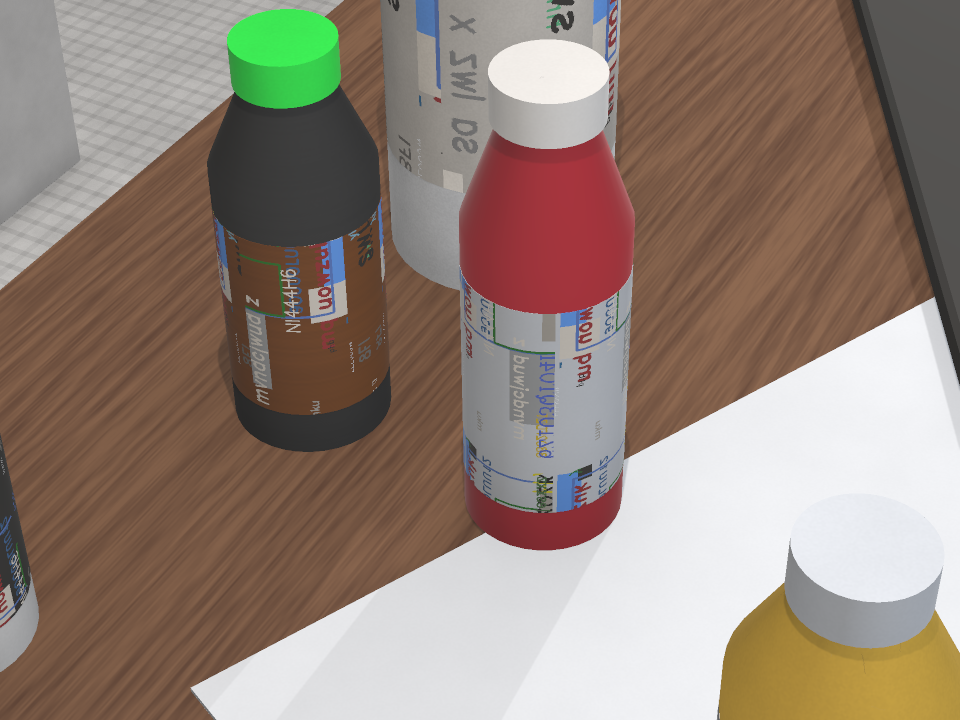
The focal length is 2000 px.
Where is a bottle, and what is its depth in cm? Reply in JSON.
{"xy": [299, 239], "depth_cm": 55.3}
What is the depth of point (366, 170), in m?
0.556
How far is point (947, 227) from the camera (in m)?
0.665
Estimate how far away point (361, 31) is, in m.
0.792
